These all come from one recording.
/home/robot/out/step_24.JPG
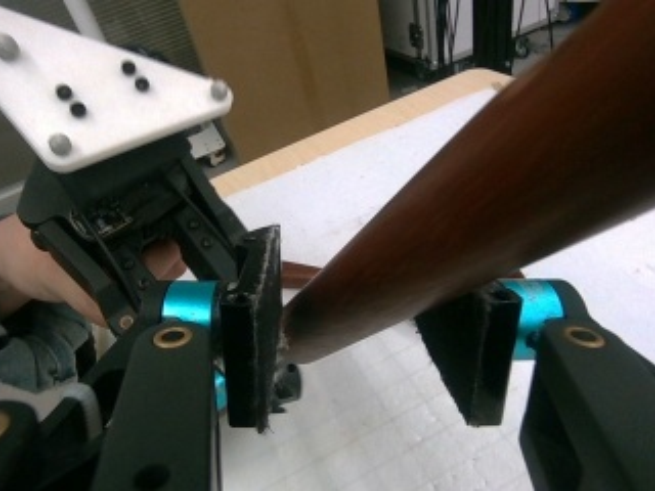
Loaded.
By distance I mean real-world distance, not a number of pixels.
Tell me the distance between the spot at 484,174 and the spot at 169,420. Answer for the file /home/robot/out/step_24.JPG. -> 0.049 metres
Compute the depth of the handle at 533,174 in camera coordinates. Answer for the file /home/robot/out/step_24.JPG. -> 0.051 metres
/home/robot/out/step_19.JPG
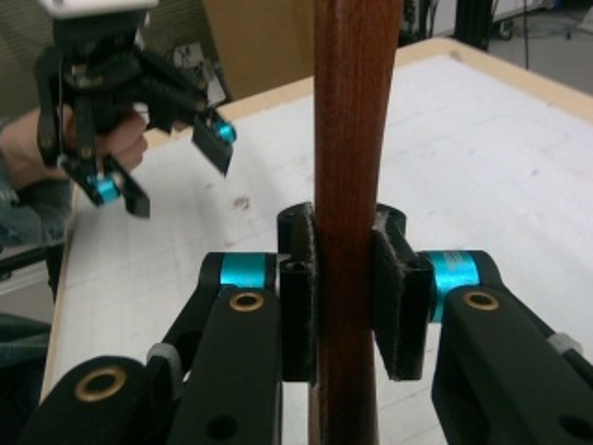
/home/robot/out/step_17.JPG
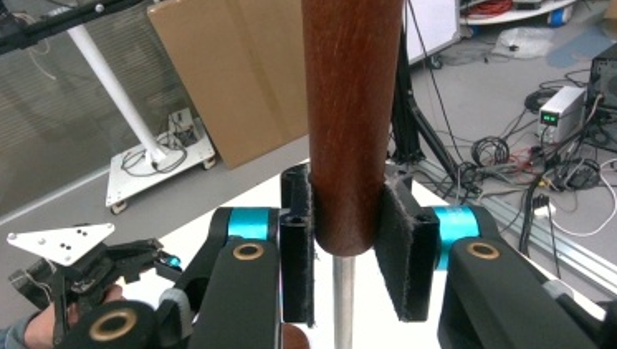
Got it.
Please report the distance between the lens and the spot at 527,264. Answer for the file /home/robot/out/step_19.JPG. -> 0.277 metres
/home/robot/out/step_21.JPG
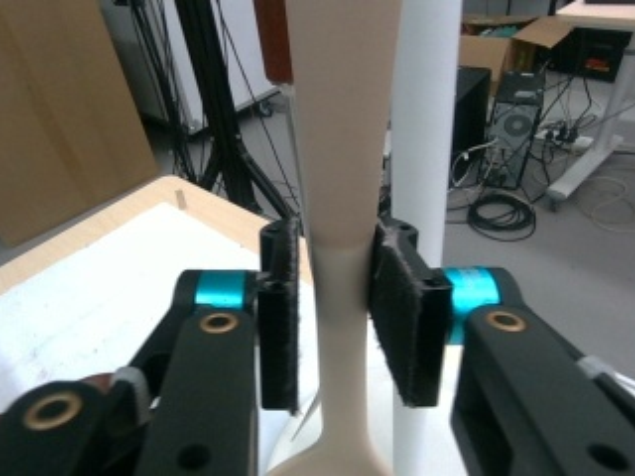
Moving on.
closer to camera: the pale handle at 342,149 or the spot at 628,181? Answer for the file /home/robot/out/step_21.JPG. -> the pale handle at 342,149
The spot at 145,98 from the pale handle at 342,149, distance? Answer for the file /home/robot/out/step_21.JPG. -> 2.394 metres
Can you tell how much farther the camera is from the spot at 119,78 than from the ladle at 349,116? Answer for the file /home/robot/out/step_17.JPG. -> 2.141 metres
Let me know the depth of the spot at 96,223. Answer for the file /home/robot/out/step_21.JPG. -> 0.657 metres
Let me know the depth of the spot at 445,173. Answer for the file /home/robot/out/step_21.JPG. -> 0.149 metres
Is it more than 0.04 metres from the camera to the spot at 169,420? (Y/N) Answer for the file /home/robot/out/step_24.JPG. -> Y
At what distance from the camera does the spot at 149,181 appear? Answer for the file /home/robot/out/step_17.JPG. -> 2.051 metres
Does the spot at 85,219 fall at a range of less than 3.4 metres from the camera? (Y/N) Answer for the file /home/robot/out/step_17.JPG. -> Y
